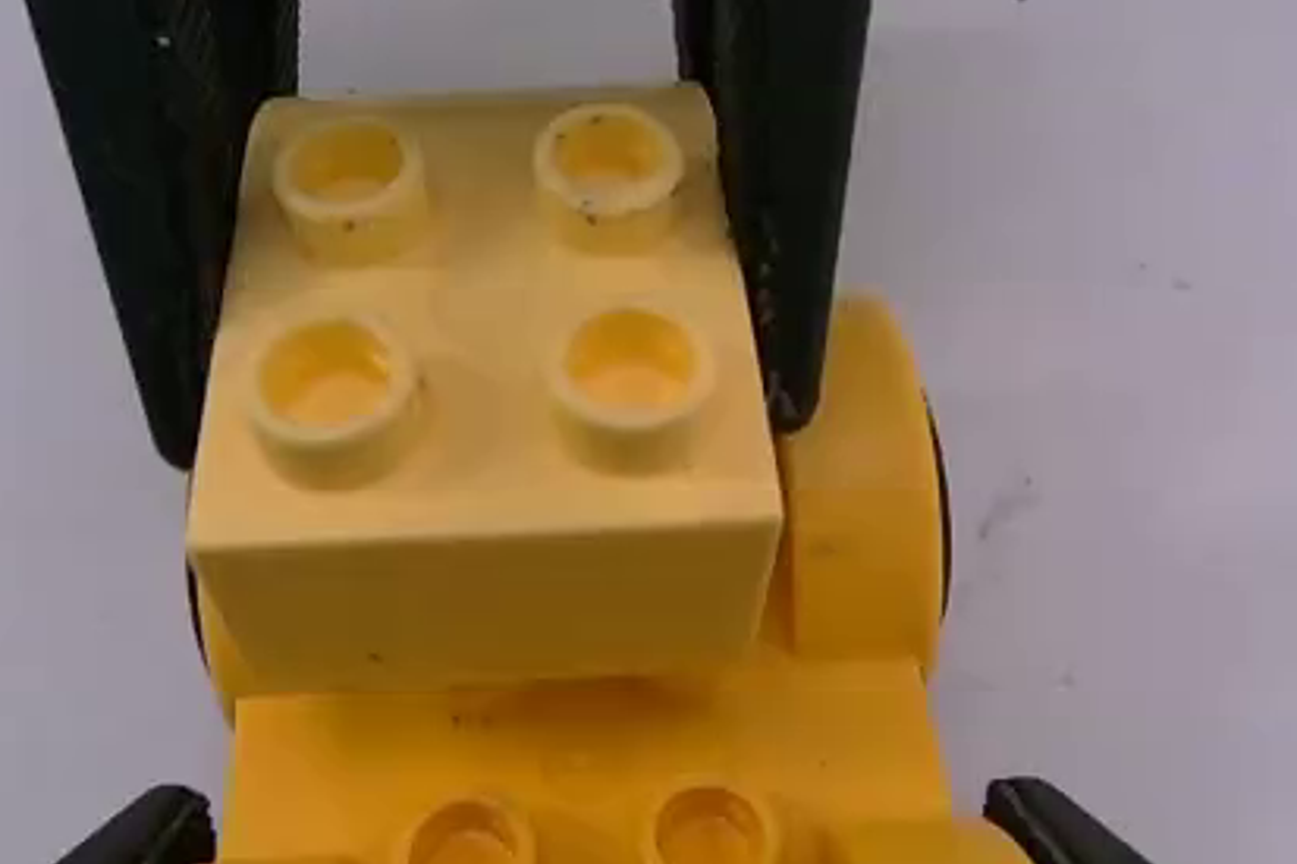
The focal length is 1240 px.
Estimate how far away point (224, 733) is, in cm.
11.4
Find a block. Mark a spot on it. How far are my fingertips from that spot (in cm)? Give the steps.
Where the fingertips would meet: pixel (612, 856), depth ~ 9.5 cm
Block: pixel (485, 460), depth ~ 7.1 cm
Forward = object depth - fingertip depth = 7.1 - 9.5 = -2.4 cm
Right of the fingertips ~ -0.8 cm
Down from the fingertips ~ -3.2 cm
Distance = sqrt(forward**2 + right**2 + down**2) = sqrt((-2.4)**2 + (-0.8)**2 + (-3.2)**2) = 4.1 cm
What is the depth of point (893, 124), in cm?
16.7
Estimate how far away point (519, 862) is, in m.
0.08
